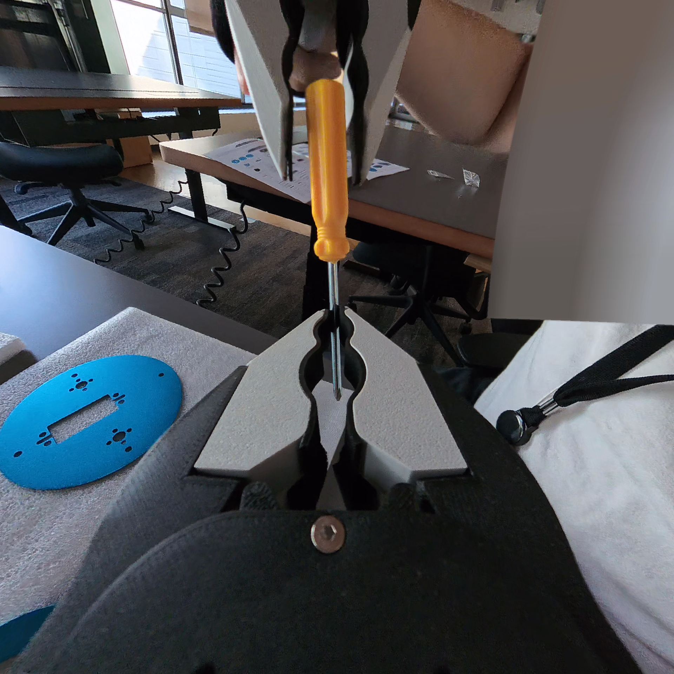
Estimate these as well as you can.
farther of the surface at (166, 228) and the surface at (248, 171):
the surface at (166, 228)
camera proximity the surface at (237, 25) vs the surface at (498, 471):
the surface at (498, 471)
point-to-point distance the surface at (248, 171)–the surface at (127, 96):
104 cm
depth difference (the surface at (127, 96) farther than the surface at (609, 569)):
92 cm
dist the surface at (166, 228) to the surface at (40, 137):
102 cm
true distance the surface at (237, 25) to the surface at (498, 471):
17 cm
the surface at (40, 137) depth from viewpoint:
93 cm
